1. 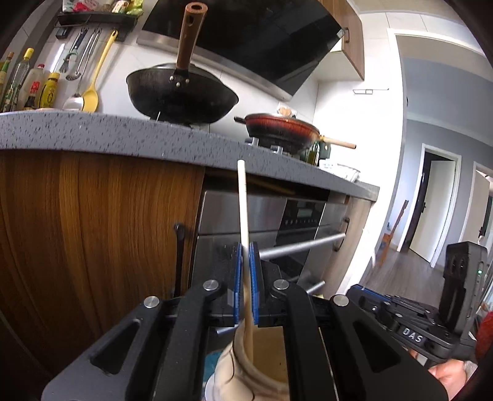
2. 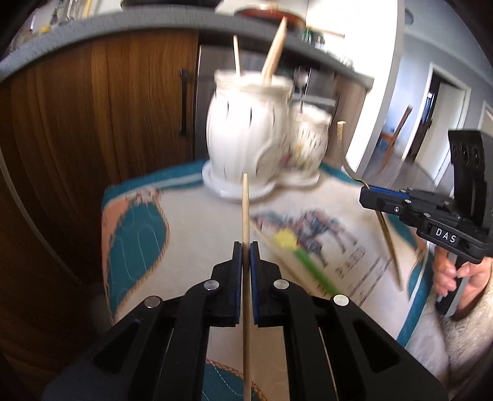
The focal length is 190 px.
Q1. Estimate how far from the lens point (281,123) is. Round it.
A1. Around 0.18 meters.

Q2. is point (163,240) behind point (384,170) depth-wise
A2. no

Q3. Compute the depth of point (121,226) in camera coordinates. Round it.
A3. Its depth is about 0.18 meters.

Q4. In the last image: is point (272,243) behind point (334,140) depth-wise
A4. no

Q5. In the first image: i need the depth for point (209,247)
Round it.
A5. 0.32 meters.

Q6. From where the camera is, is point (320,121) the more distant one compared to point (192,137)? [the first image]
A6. yes

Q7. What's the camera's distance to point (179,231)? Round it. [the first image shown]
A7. 0.26 meters, roughly.

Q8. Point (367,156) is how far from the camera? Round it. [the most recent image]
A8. About 1.09 meters from the camera.

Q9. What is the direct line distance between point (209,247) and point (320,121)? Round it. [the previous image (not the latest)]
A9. It's about 1.24 meters.

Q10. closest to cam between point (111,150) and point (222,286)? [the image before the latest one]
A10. Point (222,286) sits closer.

